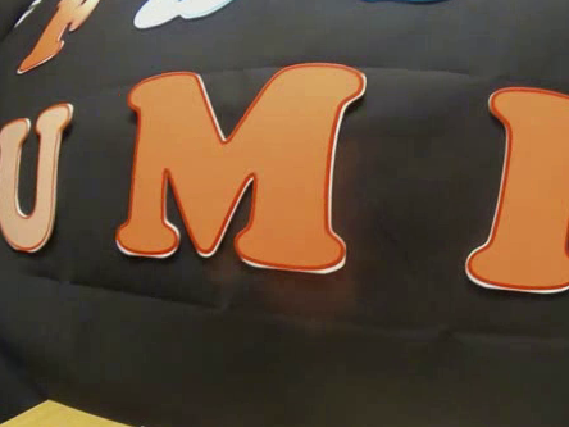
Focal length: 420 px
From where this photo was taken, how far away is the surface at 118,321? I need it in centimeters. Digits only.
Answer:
63.2
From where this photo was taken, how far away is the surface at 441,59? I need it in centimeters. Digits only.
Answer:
47.1
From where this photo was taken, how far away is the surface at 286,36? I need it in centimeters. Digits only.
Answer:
54.2
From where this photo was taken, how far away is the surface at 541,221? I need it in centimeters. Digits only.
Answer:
42.6
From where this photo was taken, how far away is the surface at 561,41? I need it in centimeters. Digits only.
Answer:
42.8
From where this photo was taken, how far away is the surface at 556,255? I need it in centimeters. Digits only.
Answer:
42.2
